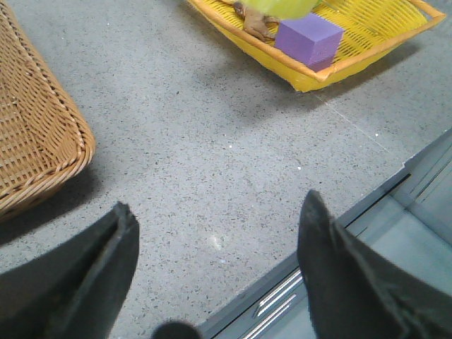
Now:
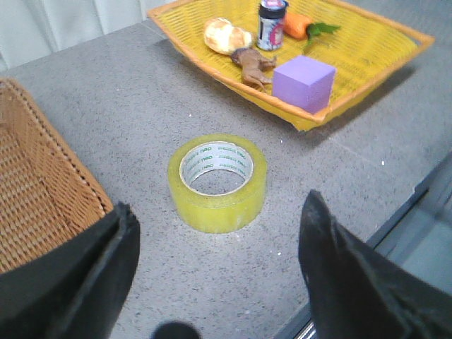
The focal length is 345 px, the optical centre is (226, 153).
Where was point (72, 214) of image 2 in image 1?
[46, 141]
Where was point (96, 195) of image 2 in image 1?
[74, 120]
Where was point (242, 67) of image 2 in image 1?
[245, 18]
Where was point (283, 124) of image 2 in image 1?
[280, 83]
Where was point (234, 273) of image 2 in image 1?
[212, 222]
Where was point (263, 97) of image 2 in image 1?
[265, 48]
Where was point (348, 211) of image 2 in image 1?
[336, 177]
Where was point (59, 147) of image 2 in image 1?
[38, 68]
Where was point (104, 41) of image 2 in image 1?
out of view
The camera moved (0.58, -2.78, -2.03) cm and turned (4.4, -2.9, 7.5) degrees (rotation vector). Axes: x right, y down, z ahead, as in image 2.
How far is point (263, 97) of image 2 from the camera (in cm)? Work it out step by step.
In image 1: (265, 48)
Lens distortion: small
With the camera's turn undone = (265, 48) rotated by (-4.4, 2.9, -7.5) degrees = (270, 71)
Shift in y = 71 - 97 = -26 px
Pixels from centre = 71 - 153 = -82 px
Depth = (focal length × move down - pixels from centre × move ahead) / shift = (345 × (-2.78) - (-82) × (-2.03)) / (-26) = (-959.1 - 166.46) / (-26) = -1125.56 / (-26) = 43.3 cm
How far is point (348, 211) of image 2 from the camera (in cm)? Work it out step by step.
In image 1: (336, 177)
Lens distortion: small
With the camera's turn undone = (336, 177) rotated by (-4.4, 2.9, -7.5) degrees = (360, 188)
Shift in y = 188 - 211 = -23 px
Pixels from centre = 188 - 153 = 35 px
Depth = (focal length × move down - pixels from centre × move ahead) / shift = (345 × (-2.78) - 35 × (-2.03)) / (-23) = (-959.1 - (-71.05)) / (-23) = -888.05 / (-23) = 38.6 cm
